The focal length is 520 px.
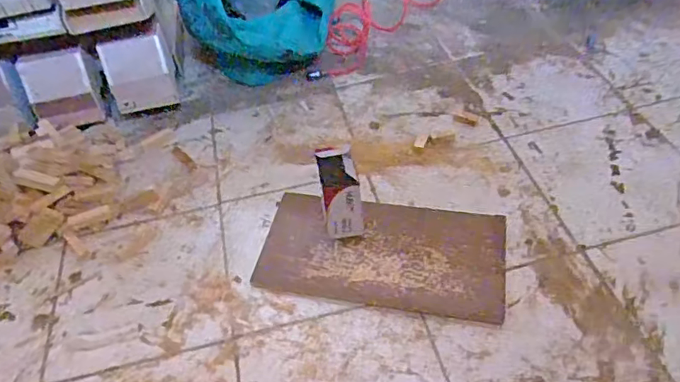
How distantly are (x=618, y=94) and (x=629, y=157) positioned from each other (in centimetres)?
19.0

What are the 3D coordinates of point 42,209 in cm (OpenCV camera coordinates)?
(-56.9, 3.4, 98.5)

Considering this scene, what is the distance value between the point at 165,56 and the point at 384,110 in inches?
19.86

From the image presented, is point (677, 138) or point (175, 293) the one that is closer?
point (175, 293)

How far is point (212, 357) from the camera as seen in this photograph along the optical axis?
31.72 inches

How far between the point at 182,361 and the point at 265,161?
44.4 centimetres

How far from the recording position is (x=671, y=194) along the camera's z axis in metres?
0.93

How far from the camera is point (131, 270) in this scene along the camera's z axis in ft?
3.06

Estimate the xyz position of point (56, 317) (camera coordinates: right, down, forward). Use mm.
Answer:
(-484, 216, 880)

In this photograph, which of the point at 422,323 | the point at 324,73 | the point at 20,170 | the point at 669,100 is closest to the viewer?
the point at 422,323

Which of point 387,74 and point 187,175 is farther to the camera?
point 387,74

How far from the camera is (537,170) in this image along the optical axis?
1.00m

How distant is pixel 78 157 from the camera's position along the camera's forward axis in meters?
1.05

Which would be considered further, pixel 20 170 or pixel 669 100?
pixel 669 100

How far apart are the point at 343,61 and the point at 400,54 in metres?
0.14

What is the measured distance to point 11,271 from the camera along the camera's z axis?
947 mm

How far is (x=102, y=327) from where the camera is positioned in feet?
2.81

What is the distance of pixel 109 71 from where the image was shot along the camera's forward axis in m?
1.12

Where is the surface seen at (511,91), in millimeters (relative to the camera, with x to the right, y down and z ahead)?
(390, -227, 1175)

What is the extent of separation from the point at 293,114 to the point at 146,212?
0.39 m

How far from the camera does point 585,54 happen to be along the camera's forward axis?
1.21 meters

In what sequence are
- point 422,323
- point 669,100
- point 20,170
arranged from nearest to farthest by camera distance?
point 422,323
point 20,170
point 669,100

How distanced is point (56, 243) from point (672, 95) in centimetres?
128.0
